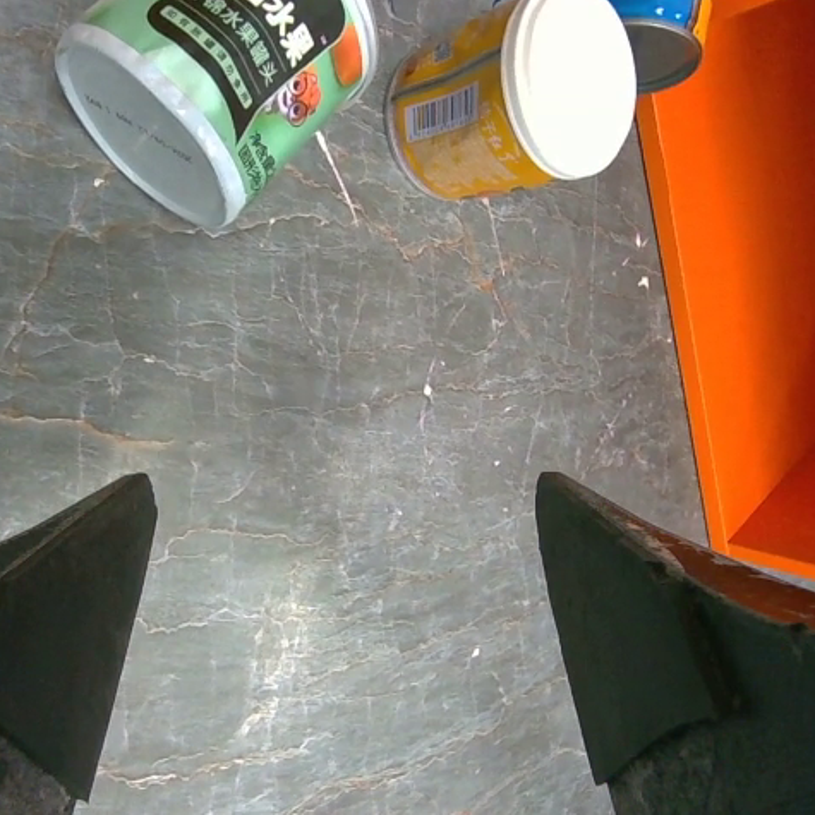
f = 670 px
**To centre the blue-labelled tin at (668, 21) in the shot, which way should the camera pan, left or right?**
Right.

**If the green can at (198, 86) tows the yellow white-lidded can at (510, 103) behind it, which way is the pair heading in the image, right or left?**
Left.

**An instruction says 'move ___ from the yellow white-lidded can at (510, 103) to reach the green can at (198, 86)' in the camera's view. Which word would make it wrong, right or left?**
Right.

